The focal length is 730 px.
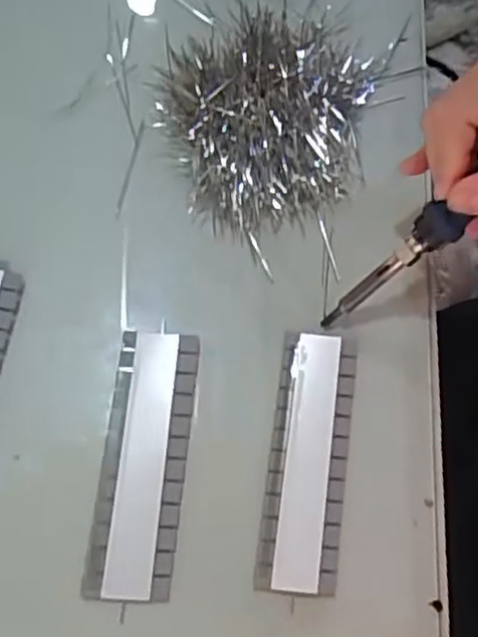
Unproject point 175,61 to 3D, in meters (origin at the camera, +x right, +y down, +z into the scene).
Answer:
(-0.038, -0.155, 0.443)

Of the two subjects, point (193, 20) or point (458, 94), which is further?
point (193, 20)

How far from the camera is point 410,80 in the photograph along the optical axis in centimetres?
45.8

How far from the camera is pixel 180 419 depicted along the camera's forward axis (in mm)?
372

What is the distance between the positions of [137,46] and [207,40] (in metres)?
0.04

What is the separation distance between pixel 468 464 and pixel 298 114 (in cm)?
25.1

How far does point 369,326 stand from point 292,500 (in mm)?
103

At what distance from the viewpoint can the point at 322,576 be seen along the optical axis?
0.35 meters

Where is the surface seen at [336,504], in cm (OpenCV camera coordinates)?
(4.9, 9.1, 36.1)

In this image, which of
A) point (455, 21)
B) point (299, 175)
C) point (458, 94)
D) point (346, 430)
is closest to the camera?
point (458, 94)

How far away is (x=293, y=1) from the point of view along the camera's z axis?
1.541 feet

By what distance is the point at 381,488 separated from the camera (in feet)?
1.20

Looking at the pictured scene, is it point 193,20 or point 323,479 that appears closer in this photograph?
point 323,479

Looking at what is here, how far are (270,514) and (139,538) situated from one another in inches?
2.46

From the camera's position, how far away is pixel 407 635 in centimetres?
34.3

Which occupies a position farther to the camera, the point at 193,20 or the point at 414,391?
the point at 193,20

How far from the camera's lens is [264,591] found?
34.6 centimetres

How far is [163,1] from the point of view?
1.451 feet

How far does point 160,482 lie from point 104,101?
22.5cm

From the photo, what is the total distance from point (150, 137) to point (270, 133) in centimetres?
6.9

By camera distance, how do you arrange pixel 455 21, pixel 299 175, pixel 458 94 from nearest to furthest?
1. pixel 458 94
2. pixel 299 175
3. pixel 455 21

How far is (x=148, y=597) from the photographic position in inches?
13.48

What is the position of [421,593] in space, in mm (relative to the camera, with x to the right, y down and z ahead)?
(88, 132, 351)
